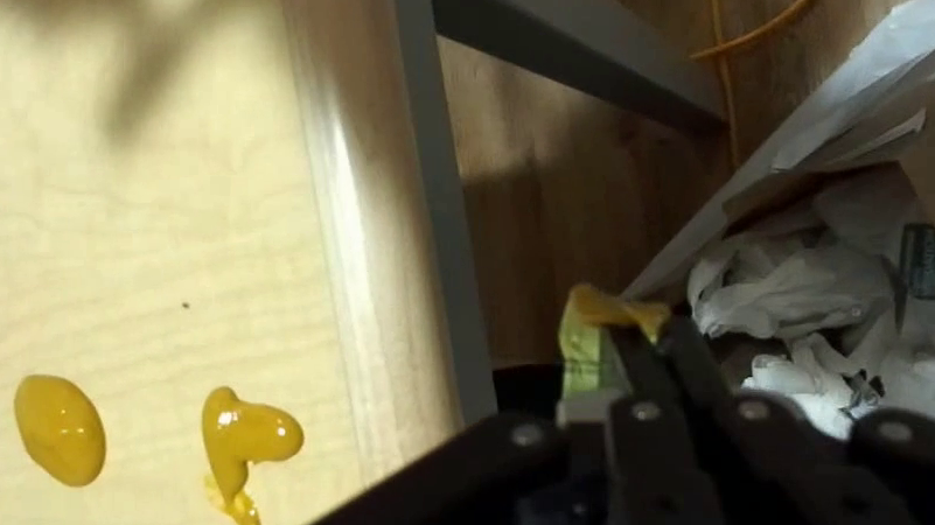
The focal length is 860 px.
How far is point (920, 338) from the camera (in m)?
0.528
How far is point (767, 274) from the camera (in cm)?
55.3
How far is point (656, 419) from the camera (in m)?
0.127
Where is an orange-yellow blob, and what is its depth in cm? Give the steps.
Position in the image: (58, 420)
Opposite edges: (44, 376), (78, 485)
Size in pixels = sqrt((78 - 44)^2 + (485 - 376)^2) = 114 px
Physical size: about 4.4 cm
Depth = focal length * physical size / size in pixels = 860 * 4.4 / 114 = 33.2 cm
